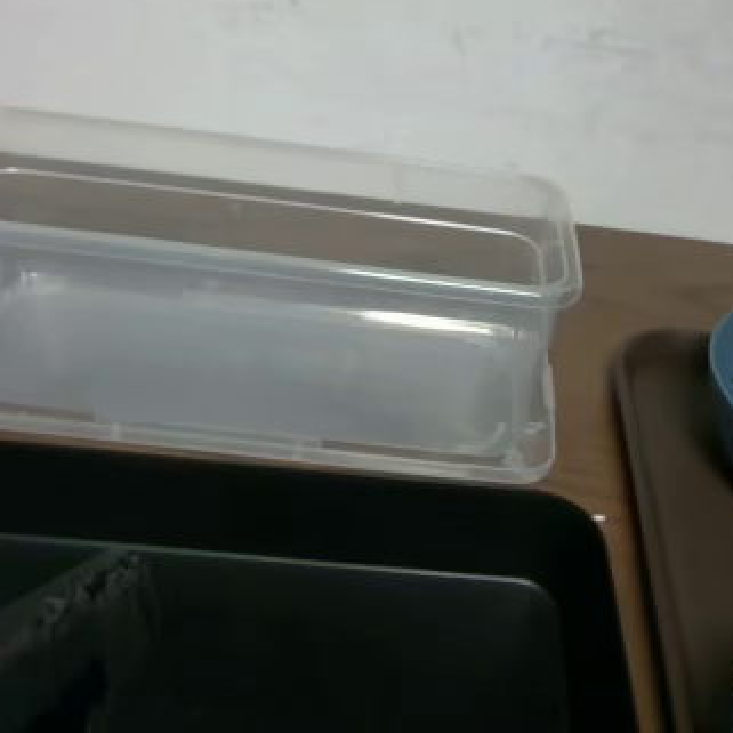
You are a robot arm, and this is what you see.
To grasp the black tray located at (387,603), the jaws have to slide left.
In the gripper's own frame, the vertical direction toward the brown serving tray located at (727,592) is down.
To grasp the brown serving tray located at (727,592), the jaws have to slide right.
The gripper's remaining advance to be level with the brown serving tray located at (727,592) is 15.7 cm.
